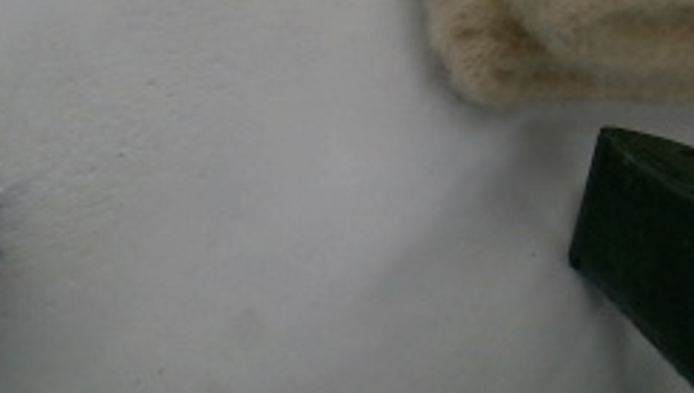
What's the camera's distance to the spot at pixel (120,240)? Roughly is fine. 9 cm
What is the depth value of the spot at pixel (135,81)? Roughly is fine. 10 cm
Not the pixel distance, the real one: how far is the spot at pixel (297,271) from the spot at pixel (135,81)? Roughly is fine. 4 cm
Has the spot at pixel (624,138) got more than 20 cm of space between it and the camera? no
